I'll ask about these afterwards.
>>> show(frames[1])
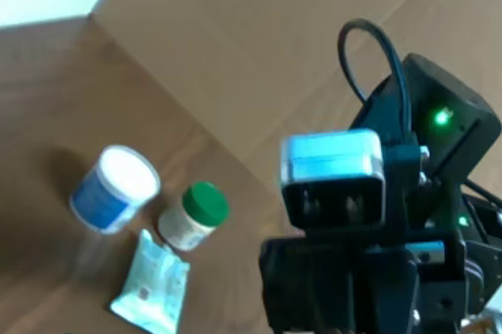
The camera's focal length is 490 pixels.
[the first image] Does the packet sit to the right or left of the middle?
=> Left
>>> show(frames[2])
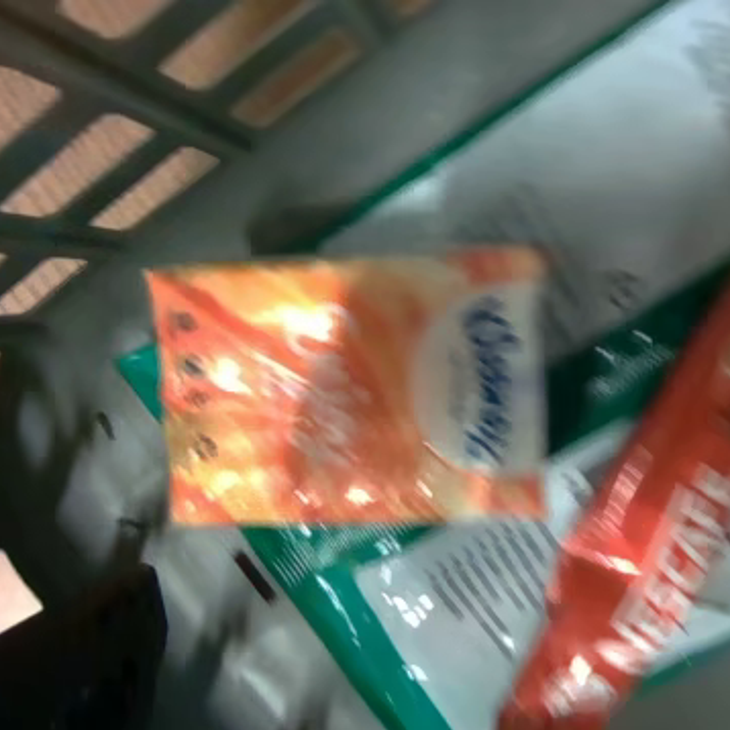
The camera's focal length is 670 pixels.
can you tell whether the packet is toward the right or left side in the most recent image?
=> Right
